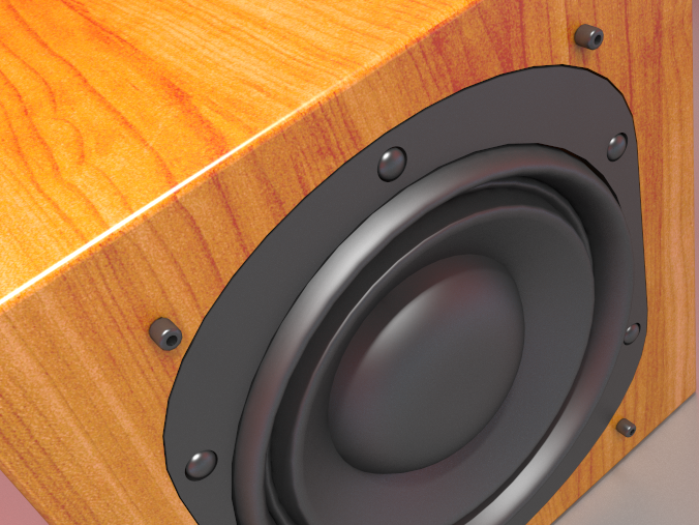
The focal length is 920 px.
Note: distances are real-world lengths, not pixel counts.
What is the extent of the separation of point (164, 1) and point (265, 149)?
0.45 ft

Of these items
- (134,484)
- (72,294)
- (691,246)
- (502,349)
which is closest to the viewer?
(72,294)

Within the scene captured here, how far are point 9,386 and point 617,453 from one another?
41 centimetres

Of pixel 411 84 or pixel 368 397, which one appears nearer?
pixel 411 84

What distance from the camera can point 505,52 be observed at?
37 centimetres

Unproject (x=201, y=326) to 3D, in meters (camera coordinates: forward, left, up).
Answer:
(0.33, 0.05, -0.02)

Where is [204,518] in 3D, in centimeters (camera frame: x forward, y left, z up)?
(38, 6, -11)

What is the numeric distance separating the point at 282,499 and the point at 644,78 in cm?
26

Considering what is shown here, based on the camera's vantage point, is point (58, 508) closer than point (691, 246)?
Yes

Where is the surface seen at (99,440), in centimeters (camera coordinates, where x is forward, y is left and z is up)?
(33, 9, -6)

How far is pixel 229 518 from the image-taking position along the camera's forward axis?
388 millimetres

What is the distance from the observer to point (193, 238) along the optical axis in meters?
0.32

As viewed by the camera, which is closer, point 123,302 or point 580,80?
point 123,302

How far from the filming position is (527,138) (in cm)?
40

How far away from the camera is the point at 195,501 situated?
0.37 meters

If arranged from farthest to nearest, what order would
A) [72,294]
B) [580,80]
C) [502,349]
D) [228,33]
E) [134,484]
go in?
[502,349]
[580,80]
[228,33]
[134,484]
[72,294]

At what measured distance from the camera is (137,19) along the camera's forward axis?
410mm

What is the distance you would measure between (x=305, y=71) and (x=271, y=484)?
183 mm

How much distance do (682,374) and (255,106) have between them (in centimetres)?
39

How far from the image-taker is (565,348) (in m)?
0.50

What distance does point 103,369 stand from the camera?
317mm

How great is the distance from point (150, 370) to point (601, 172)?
0.24m

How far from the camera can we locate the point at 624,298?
492 millimetres
